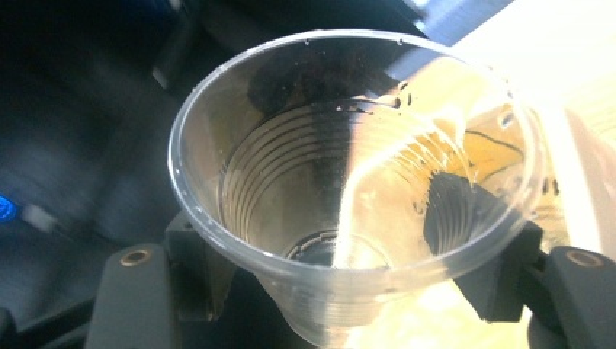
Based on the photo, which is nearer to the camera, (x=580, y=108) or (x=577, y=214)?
(x=577, y=214)

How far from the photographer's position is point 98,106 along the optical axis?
37.98 inches

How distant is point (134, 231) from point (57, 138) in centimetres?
34.0

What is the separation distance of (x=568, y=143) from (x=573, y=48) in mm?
235

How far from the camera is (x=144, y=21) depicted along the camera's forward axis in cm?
108.5

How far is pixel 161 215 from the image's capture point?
989 mm

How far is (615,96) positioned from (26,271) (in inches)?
45.97

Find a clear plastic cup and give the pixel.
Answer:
[349, 181]

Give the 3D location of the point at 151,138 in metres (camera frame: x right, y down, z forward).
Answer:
(-0.503, -0.114, 1.017)

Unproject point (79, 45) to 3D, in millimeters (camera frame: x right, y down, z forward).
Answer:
(-708, -398, 972)

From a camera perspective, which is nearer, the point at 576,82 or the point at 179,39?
the point at 576,82

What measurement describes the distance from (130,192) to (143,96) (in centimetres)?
32.1

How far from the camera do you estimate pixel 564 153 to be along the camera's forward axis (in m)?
0.123

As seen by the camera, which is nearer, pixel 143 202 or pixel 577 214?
pixel 577 214

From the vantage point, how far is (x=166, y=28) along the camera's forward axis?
3.668ft

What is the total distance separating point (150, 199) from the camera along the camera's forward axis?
981 mm

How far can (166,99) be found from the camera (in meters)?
1.068

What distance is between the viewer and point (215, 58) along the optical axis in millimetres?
1194
